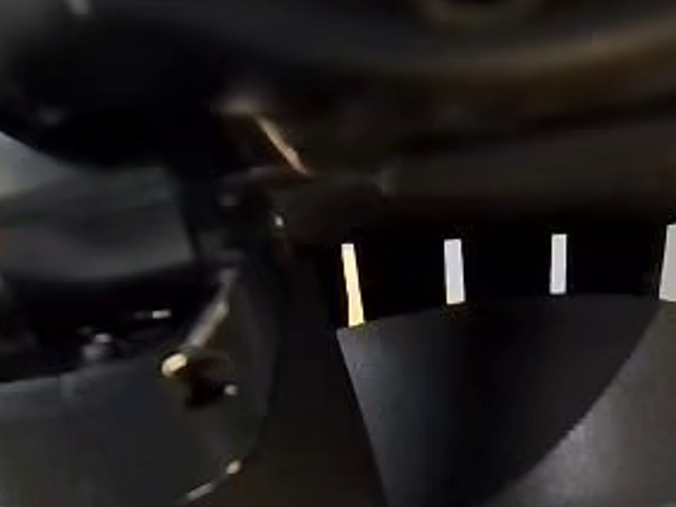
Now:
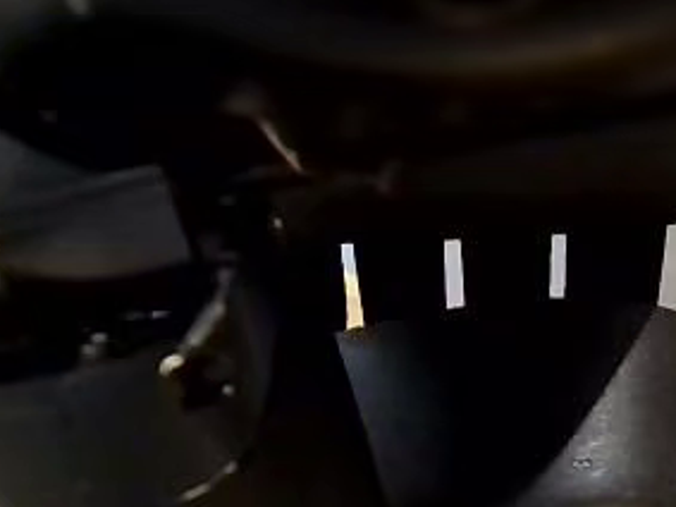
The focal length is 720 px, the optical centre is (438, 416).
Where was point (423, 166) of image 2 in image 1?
on the gripper
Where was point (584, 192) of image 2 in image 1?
on the gripper
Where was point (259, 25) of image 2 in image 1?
on the gripper
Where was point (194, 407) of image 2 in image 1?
on the gripper
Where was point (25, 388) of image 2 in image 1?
on the gripper
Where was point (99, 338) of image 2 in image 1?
on the gripper
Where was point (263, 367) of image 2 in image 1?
on the gripper
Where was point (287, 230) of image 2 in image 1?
on the gripper
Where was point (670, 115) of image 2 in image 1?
on the gripper
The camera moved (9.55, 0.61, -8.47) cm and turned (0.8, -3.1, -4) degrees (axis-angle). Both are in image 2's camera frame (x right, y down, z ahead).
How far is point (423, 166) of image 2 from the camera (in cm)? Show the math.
In image 1: it moves with the camera, so can't triangulate
Estimated depth ≈ 6.3 cm
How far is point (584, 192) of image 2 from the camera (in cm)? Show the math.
In image 1: it moves with the camera, so can't triangulate
Estimated depth ≈ 7.2 cm
